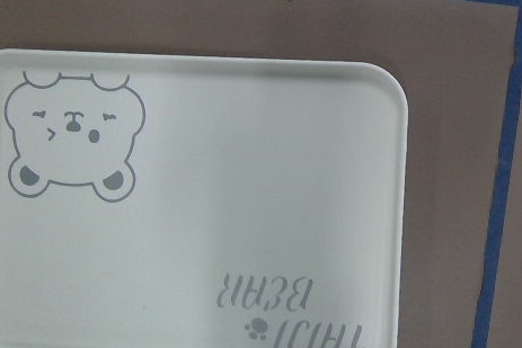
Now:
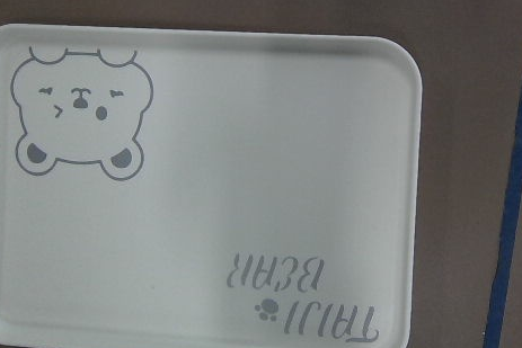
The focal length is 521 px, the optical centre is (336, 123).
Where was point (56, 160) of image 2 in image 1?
[49, 182]
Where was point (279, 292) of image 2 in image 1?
[268, 311]
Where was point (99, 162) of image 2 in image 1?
[91, 184]
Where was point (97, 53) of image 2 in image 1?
[90, 77]
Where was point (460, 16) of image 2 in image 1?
[445, 42]
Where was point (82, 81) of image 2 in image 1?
[76, 105]
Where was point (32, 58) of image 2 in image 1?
[25, 82]
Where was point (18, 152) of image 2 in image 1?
[11, 174]
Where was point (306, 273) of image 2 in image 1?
[295, 292]
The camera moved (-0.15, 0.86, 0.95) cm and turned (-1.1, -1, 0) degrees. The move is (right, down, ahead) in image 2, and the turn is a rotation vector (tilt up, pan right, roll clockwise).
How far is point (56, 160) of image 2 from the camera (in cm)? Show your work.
Same point in image 1: (49, 182)
Lens distortion: small
Corrected for the turn = (49, 182) rotated by (1.1, 1, 0) degrees = (61, 171)
Shift in y = 171 - 160 = 11 px
Pixels from centre = 171 - 123 = 48 px
Depth = (focal length · move down - pixels from centre · move ahead) / shift = (521 · 0.86 - 48 · 0.95) / 11 = (448.06 - 45.6) / 11 = 402.46 / 11 = 36.6 cm
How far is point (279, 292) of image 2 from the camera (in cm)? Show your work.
Same point in image 1: (268, 311)
Lens distortion: small
Corrected for the turn = (268, 311) rotated by (1.1, 1, 0) degrees = (278, 299)
Shift in y = 299 - 292 = 7 px, too small to triangulate
Estimated depth ≈ 35.5 cm
